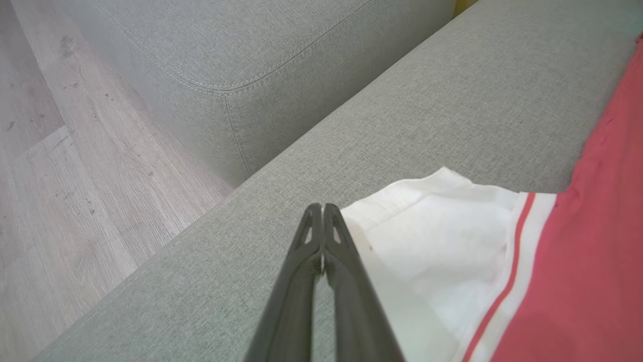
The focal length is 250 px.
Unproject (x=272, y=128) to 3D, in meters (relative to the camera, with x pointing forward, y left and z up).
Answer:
(0.309, 0.060, 0.065)

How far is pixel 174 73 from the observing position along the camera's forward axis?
294 mm

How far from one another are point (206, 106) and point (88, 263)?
0.520 metres

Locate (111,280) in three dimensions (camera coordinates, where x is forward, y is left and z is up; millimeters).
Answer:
(503, 450, -212)

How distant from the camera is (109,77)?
2.477ft

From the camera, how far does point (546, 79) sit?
0.689 ft

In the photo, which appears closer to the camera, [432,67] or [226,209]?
[226,209]

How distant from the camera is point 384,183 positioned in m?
0.177

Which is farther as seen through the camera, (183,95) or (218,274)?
(183,95)

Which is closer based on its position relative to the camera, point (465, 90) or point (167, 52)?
point (465, 90)

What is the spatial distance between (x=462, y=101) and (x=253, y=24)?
0.244 metres

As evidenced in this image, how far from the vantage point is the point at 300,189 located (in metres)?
0.187

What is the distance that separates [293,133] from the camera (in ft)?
1.060

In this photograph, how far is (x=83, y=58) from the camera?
79.8cm

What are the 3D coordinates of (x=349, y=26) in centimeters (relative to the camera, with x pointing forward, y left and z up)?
(32.7, -3.7, 20.2)

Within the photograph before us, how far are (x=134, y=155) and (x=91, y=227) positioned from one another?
0.647ft

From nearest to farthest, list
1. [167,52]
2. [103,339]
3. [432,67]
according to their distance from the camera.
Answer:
[103,339] → [432,67] → [167,52]

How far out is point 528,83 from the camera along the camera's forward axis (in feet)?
0.686

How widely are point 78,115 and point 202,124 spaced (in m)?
0.693

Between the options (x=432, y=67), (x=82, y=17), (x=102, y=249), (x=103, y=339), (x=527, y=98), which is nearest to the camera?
(x=103, y=339)

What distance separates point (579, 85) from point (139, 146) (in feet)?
2.718

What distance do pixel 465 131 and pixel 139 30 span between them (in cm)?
40.2

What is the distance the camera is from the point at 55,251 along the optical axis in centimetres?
53.3
